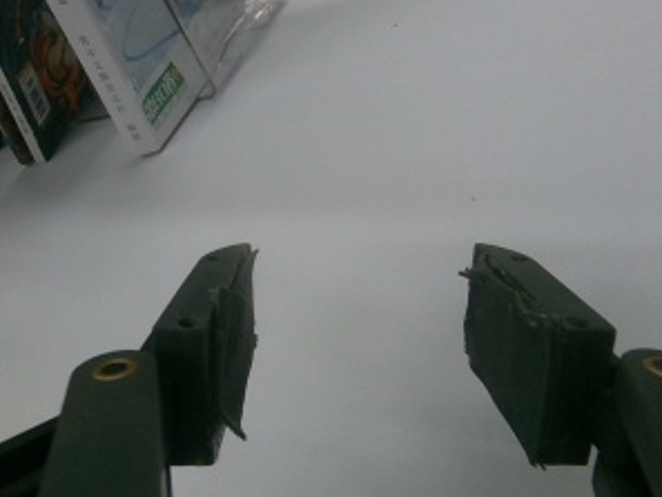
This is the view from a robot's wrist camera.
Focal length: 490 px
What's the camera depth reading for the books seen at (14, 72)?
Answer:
~0.286 m.
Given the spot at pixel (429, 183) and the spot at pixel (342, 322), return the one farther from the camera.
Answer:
The spot at pixel (429, 183).
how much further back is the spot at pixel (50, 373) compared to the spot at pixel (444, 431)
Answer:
~0.064 m.
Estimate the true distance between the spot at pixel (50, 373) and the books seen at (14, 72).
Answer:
~0.200 m.
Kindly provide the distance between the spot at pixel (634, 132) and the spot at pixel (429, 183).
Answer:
~0.072 m.
